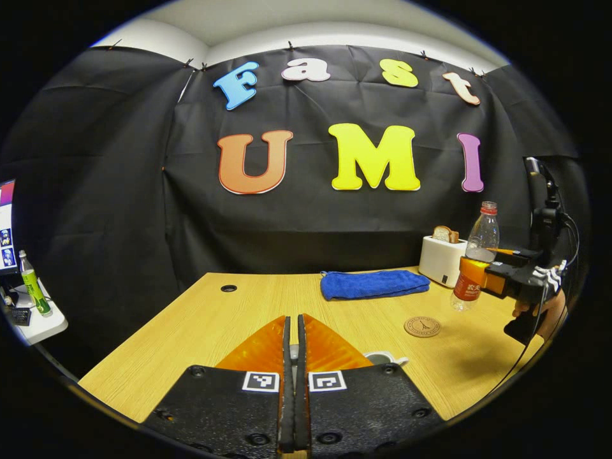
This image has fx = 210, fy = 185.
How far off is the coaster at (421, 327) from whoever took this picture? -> That's 35.0 centimetres.
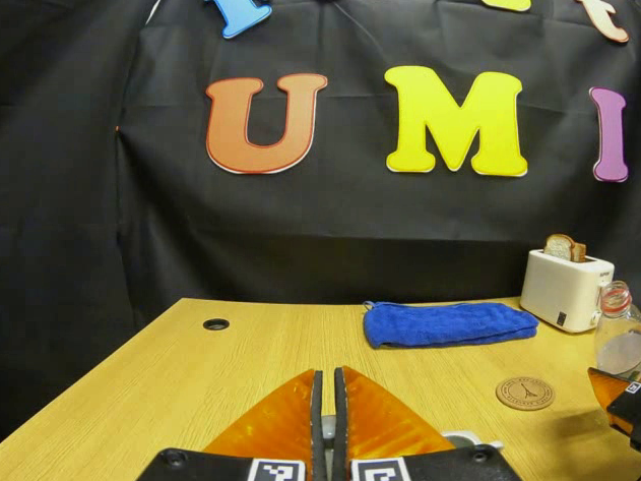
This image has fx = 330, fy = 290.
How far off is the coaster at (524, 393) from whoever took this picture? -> That's 33.8 centimetres.
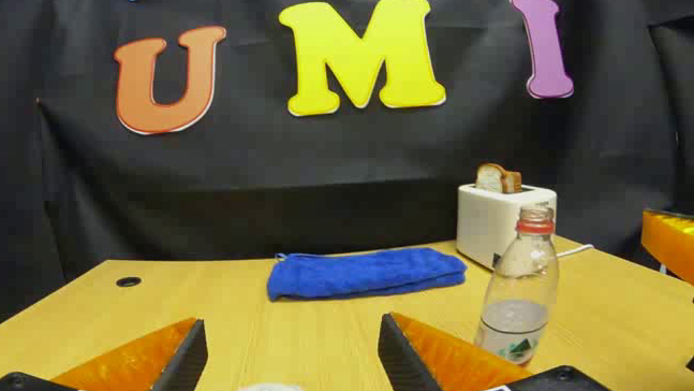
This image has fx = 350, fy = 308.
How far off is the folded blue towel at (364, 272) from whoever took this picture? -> That's 57.3 centimetres.
